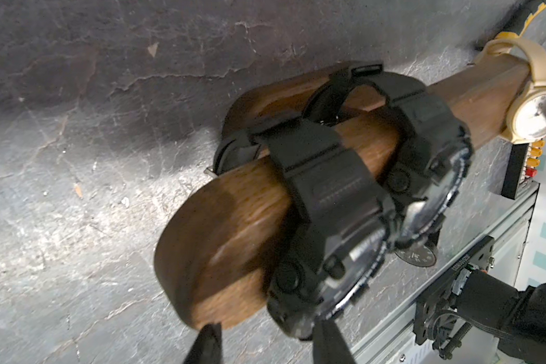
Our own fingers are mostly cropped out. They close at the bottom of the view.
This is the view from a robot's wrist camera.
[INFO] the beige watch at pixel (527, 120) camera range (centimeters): 22.0
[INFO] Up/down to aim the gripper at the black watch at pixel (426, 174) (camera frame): up
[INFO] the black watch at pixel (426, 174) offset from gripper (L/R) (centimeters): 5.8 to the right
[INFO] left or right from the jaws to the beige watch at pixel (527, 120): right
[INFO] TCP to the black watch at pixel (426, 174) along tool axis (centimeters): 4.6
